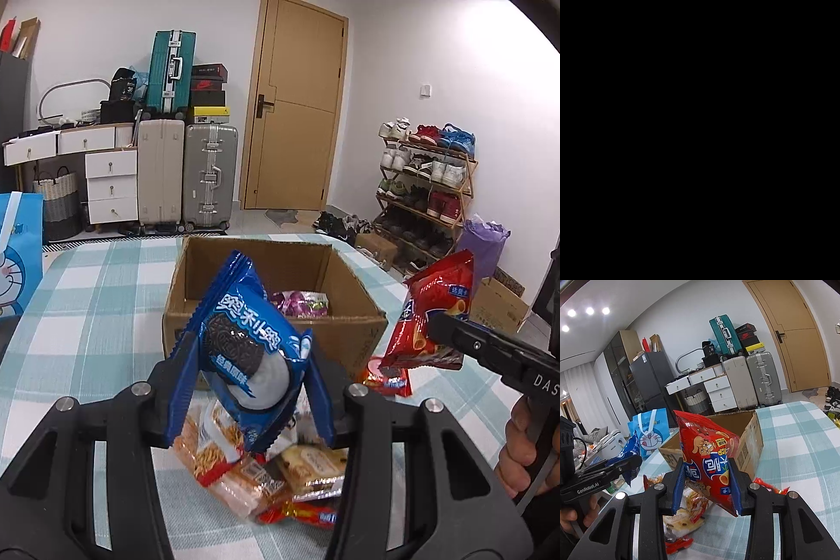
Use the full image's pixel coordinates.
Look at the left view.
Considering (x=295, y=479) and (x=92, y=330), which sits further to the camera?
(x=92, y=330)

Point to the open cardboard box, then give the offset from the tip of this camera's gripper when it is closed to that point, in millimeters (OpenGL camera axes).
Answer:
(344, 338), offset (89, -36, -162)

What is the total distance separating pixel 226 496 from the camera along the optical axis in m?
0.171

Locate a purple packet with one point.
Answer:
[301, 304]

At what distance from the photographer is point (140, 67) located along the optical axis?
161.2 cm

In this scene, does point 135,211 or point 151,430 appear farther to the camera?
point 135,211

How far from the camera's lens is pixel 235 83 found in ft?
8.027

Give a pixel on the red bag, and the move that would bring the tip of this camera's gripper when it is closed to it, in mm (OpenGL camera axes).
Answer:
[435, 291], offset (170, 18, -101)

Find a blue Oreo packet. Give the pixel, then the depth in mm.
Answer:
(249,341), 106 mm

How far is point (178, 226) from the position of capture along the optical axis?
8.099 ft

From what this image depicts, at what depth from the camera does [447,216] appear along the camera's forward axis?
68.02 inches

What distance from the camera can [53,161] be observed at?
1.671 meters

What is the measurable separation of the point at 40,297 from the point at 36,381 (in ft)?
0.762

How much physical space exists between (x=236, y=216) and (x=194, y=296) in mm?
2766

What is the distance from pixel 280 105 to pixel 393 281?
3.083 m

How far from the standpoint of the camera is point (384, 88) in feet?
8.119

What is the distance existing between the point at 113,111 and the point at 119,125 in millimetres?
150

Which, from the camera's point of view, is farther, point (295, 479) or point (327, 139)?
point (327, 139)

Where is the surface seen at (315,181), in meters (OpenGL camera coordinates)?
(0.528, 1.407, -3.624)

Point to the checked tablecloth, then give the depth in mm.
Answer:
(94,311), 396 mm

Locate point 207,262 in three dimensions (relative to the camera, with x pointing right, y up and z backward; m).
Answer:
(-0.120, 0.028, -0.427)

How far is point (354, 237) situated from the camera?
2.617 metres
